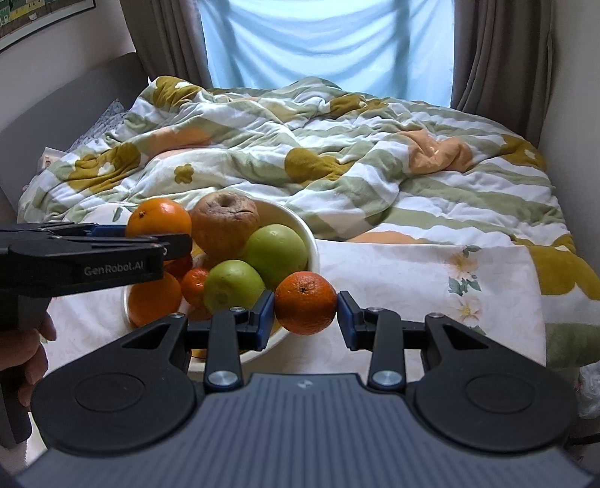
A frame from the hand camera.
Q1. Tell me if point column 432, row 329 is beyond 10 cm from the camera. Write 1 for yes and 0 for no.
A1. 0

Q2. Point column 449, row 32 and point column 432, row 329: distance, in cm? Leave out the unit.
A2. 140.9

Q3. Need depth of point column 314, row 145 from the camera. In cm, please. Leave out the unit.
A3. 81.1

